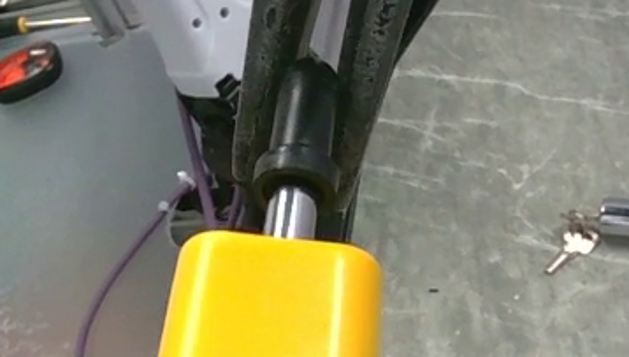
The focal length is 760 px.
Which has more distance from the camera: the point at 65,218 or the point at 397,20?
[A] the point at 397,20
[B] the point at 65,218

[B]

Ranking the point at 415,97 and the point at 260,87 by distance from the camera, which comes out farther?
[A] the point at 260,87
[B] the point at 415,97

[B]

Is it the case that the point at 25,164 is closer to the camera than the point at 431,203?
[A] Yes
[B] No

[B]

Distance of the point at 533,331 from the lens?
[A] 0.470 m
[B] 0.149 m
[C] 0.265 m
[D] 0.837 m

[A]

